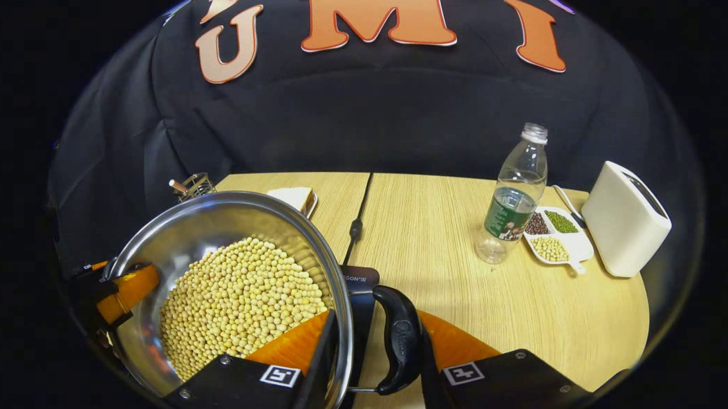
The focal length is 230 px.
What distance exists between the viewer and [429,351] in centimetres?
7.4

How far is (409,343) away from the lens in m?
0.086

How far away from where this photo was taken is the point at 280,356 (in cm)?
6.7

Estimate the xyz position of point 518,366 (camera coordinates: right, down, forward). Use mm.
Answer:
(54, 60, 44)

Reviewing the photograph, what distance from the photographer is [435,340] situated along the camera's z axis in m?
0.082

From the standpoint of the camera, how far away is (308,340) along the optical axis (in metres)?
0.083

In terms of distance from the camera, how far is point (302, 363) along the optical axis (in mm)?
65

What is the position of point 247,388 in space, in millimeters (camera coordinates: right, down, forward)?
(-37, 63, 40)

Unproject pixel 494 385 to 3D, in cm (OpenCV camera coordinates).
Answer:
(4.2, 6.2, 3.9)

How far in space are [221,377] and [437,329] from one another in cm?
9.9

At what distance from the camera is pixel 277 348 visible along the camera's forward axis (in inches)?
2.90

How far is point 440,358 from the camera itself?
0.066 metres

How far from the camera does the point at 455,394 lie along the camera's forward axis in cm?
3.9
